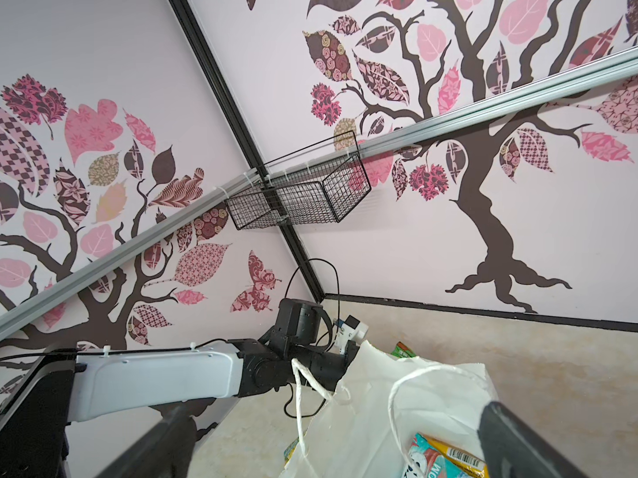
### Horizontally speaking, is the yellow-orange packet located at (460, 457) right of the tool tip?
yes

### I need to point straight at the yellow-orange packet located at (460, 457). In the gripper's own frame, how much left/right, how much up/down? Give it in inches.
right 7 in, down 12 in

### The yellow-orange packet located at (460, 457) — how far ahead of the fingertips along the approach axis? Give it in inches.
7 in

